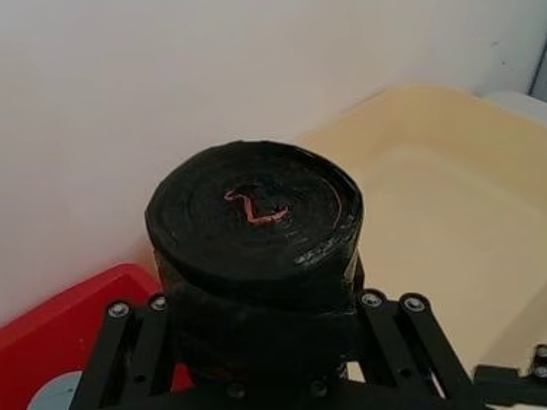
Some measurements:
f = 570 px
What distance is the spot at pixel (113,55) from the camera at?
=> 329mm.
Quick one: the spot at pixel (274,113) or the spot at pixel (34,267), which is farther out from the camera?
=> The spot at pixel (274,113).
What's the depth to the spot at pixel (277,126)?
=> 469mm.
